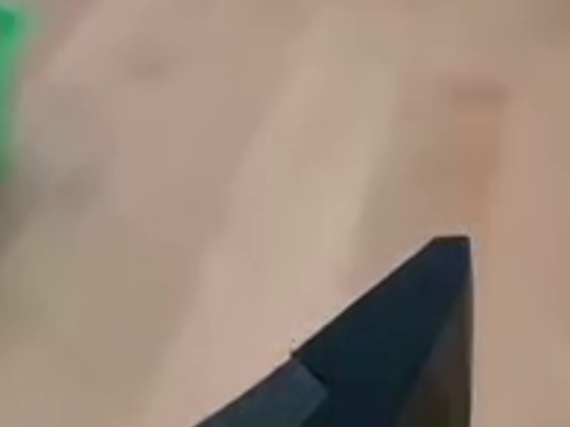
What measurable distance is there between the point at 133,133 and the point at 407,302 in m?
0.304

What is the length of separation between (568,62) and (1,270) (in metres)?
0.256

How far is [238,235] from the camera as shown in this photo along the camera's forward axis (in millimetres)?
344

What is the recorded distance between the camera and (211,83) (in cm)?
40.6

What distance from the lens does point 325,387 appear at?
71mm

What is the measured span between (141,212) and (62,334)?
0.184 feet

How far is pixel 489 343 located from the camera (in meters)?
0.311

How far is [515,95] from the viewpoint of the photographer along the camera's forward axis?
409mm

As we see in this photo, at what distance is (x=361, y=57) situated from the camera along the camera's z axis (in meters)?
0.425

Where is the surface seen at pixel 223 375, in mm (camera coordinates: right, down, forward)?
(-17, 48, 302)

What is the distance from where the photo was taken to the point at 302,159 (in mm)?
374

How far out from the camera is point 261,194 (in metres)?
0.359

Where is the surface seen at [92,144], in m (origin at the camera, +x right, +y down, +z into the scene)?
(-0.069, -0.027, 0.376)

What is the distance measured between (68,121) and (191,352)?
122 mm

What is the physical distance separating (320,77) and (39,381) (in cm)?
17.6

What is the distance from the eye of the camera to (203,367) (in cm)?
30.5

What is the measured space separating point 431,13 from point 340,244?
16.3 cm

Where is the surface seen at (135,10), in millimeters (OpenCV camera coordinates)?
(-65, -92, 443)
